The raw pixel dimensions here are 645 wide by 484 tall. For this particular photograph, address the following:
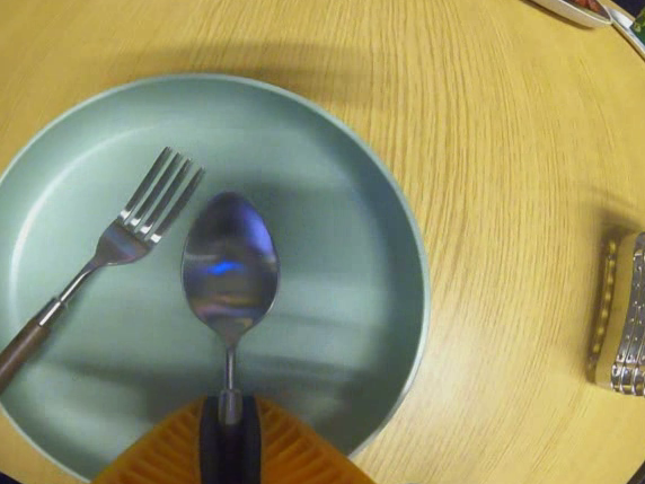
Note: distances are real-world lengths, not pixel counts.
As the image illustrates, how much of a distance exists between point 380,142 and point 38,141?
0.546 feet

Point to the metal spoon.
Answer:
[230,269]

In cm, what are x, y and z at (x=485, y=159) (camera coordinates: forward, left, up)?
(18.1, -8.9, 5.0)

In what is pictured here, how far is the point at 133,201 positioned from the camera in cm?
15.4

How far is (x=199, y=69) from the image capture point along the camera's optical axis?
0.588ft

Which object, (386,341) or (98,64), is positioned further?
(98,64)

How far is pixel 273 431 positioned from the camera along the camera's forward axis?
0.352 feet

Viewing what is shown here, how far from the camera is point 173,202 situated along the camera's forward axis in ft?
0.515

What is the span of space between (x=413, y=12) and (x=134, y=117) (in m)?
0.201

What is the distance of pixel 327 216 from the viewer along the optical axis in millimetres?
161

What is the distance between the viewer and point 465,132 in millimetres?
183

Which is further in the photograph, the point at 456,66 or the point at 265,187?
the point at 456,66

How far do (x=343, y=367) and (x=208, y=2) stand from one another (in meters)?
0.264

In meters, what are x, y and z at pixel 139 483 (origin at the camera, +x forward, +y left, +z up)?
(0.067, 0.042, -0.072)

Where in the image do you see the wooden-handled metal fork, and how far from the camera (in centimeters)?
(18,353), 11.6 centimeters

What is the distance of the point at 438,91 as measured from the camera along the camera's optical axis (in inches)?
7.41

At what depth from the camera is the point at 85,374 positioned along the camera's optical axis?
0.139 metres

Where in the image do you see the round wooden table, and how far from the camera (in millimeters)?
[496, 133], 186 millimeters

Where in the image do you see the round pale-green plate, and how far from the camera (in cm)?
(316, 178), 16.1 cm

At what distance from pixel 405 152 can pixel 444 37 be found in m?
0.115
